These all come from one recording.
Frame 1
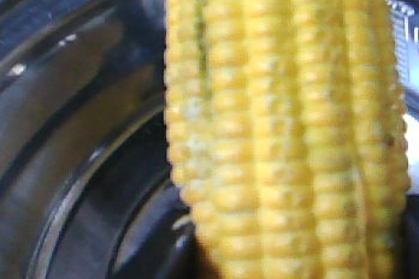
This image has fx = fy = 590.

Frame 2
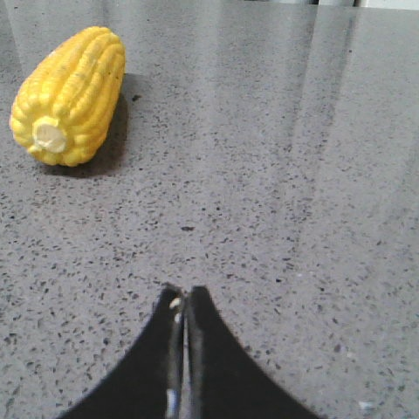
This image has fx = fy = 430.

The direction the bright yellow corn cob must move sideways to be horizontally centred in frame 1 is left.
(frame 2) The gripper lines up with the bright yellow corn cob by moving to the left.
